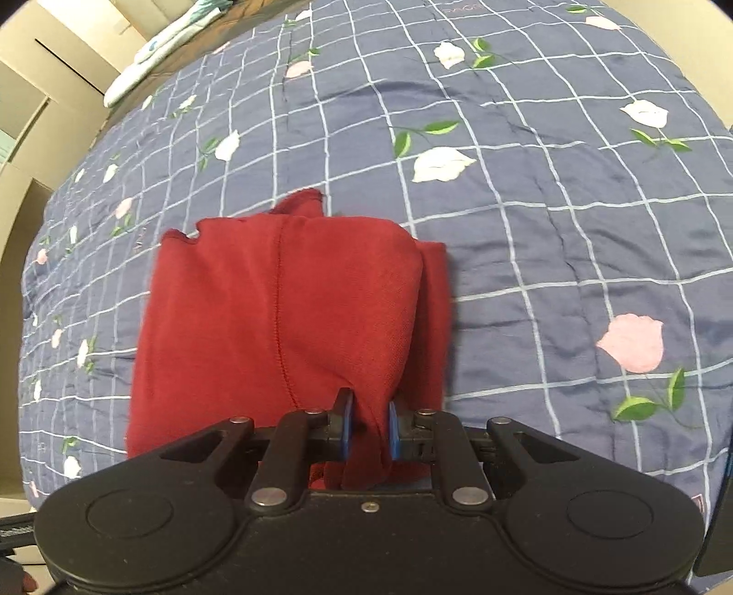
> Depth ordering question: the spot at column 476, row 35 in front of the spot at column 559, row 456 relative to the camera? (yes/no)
No
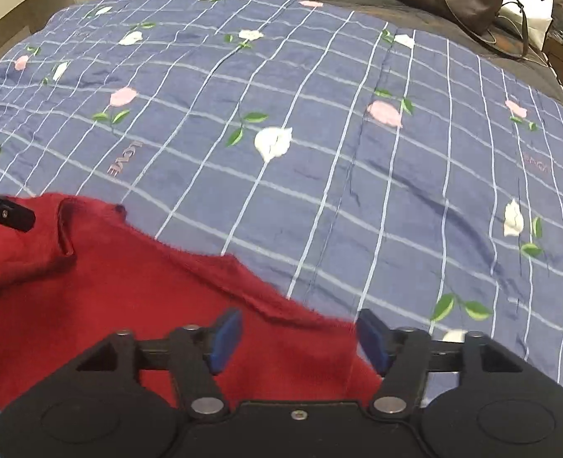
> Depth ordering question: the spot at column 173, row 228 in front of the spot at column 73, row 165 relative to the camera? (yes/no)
Yes
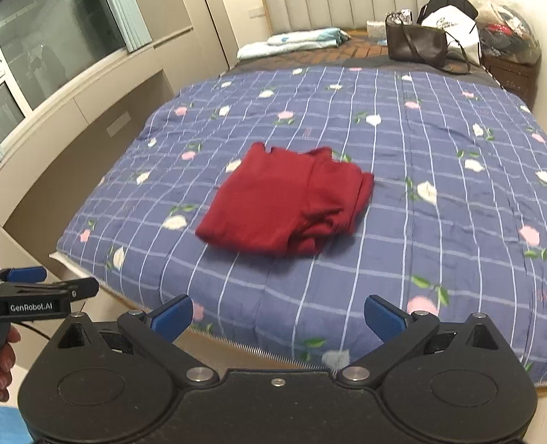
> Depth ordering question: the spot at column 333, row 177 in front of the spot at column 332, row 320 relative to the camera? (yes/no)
No
